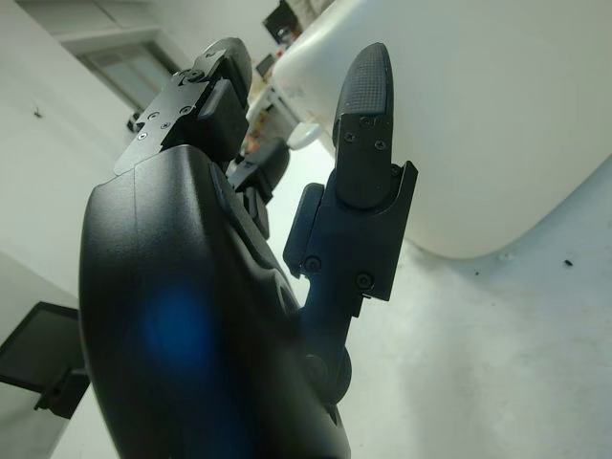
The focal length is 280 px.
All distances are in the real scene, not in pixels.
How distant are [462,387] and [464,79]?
14.4 centimetres

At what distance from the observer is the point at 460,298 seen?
0.167 metres

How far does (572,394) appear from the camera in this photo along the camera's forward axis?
111 mm

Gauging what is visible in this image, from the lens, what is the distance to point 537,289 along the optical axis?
144mm

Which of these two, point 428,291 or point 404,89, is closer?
point 404,89

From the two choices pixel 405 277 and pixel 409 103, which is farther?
pixel 405 277

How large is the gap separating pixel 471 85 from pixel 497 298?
0.111m

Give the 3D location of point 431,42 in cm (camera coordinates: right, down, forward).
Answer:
(5.3, -7.2, 11.3)

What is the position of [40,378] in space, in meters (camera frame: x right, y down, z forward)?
(-0.779, 0.472, 0.835)

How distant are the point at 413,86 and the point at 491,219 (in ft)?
0.281

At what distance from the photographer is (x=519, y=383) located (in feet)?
0.410

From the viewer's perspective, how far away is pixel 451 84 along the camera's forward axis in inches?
4.75

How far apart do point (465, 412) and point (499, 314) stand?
0.052 metres

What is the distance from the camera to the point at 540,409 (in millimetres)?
115

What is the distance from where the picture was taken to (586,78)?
5.04 inches

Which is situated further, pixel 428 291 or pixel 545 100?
pixel 428 291

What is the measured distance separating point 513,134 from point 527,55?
3.3 centimetres

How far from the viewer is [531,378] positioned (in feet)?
0.406

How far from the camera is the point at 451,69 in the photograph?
0.118 m

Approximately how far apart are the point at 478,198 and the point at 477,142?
0.030 m

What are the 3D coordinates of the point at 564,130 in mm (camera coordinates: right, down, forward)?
(131, -45, 137)
